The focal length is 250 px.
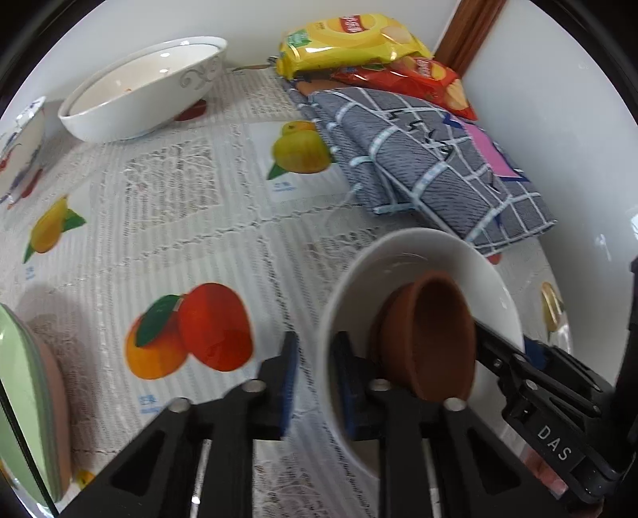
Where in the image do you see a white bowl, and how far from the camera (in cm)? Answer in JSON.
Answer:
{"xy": [418, 255], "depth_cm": 12.0}

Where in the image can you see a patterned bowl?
(19, 135)

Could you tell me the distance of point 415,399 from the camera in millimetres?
70

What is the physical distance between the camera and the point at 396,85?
0.230 m

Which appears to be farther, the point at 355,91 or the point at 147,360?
the point at 355,91

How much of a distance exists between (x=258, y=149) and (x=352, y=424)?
19.9 centimetres

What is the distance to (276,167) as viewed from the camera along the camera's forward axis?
179mm

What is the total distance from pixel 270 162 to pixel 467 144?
210mm

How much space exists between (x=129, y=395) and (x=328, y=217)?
0.178 meters

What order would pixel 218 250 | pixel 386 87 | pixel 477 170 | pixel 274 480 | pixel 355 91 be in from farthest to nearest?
pixel 386 87, pixel 477 170, pixel 355 91, pixel 218 250, pixel 274 480

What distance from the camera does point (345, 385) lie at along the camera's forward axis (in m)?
0.077

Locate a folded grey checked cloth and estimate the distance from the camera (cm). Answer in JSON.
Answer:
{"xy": [422, 158], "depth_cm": 12.9}

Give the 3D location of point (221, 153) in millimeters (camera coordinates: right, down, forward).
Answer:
(-76, -101, 173)

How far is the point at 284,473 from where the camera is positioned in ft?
0.350

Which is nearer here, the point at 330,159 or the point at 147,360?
the point at 147,360

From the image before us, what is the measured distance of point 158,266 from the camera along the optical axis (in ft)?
0.438

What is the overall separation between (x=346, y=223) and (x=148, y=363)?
0.523 ft

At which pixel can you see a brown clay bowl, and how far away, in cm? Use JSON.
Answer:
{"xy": [430, 331], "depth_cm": 12.2}

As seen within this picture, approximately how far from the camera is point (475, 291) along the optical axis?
0.408 ft

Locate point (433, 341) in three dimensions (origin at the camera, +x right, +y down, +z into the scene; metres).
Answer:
(0.066, 0.036, 0.122)

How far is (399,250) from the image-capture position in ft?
0.369
